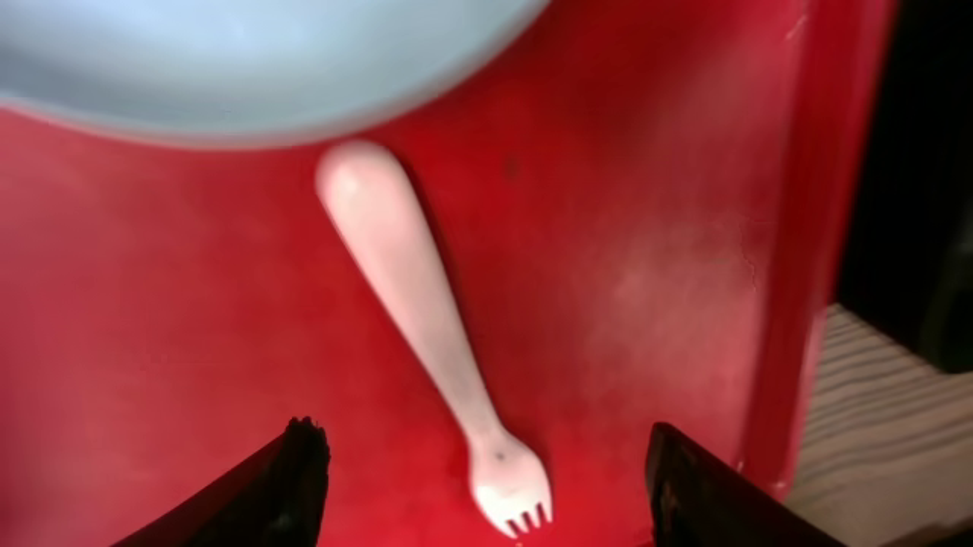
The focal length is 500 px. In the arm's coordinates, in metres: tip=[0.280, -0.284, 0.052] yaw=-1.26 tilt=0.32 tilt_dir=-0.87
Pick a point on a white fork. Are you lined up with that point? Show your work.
White fork: pixel (418, 304)
Going straight down, the gripper lands at: (430, 330)
Offset right in the image ≈ -0.004 m
Offset up in the image ≈ 0.008 m
Image right, in the arm's axes = (cos(yaw), sin(yaw)) = (cos(-1.26), sin(-1.26)) = (0.306, -0.952)
Image up, in the arm's axes = (-sin(yaw), cos(yaw)) = (0.952, 0.306)
Move = offset right × image right + offset up × image up = -0.004 × (0.306, -0.952) + 0.008 × (0.952, 0.306) = (0.006, 0.006) m
Goal = tip + move = (0.280, -0.284) + (0.006, 0.006) = (0.286, -0.278) m
Length of the move = √(0.006² + 0.006²) = 0.008 m
Lined up (within 0.02 m)? 0.008 < 0.02, so yes
